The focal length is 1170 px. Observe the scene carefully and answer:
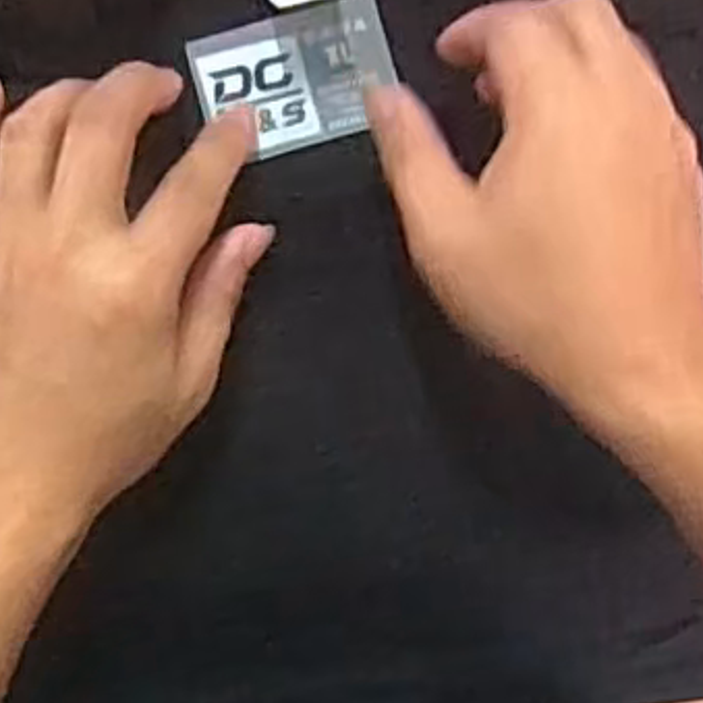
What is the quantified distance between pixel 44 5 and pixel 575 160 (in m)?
0.196

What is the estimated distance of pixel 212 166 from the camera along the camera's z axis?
0.395 metres

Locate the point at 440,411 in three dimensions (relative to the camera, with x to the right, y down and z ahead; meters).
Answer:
(0.033, 0.023, 0.439)

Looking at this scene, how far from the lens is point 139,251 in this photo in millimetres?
364

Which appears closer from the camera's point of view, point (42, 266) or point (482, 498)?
point (42, 266)

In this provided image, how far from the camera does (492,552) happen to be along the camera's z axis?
17.50 inches

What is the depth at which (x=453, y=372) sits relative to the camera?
17.23 inches

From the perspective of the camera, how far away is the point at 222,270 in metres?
0.400

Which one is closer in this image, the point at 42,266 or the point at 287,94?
the point at 42,266

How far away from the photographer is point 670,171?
356 millimetres

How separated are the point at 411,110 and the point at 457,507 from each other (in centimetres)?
15.0

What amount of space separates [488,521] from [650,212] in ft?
0.480

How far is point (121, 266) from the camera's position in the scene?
0.358m

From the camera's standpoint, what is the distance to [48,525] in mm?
360

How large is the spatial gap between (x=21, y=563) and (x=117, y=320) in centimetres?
8.1

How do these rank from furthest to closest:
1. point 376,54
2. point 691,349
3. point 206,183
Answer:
point 376,54 > point 206,183 > point 691,349

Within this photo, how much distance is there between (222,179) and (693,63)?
0.638 ft

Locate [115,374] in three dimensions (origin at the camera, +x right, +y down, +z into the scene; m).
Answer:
(-0.074, 0.007, 0.362)

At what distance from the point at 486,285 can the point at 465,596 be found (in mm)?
143

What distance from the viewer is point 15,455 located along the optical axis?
359mm

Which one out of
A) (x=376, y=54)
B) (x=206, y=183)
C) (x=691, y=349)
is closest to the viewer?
(x=691, y=349)

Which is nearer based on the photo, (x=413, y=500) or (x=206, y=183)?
(x=206, y=183)

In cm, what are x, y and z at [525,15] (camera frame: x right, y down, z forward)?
(5.4, -10.4, 37.2)
